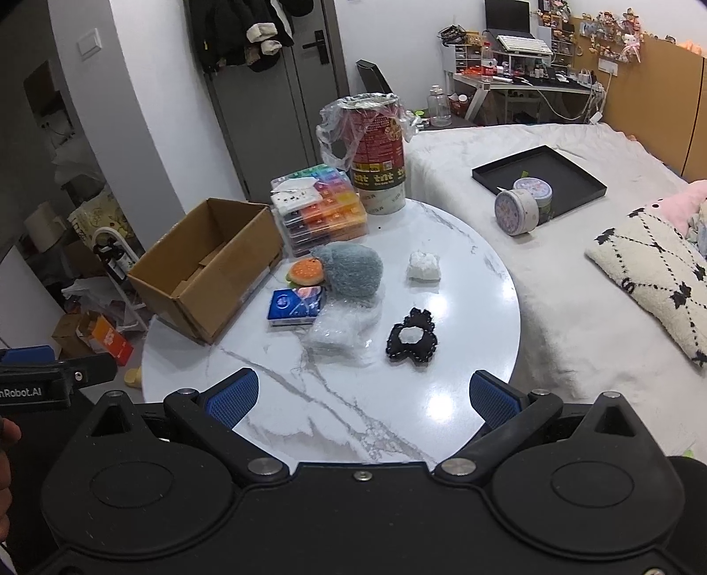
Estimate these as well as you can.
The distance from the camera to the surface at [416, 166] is 128 centimeters.
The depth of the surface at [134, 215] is 102 centimeters.
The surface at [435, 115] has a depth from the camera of 158 centimeters.
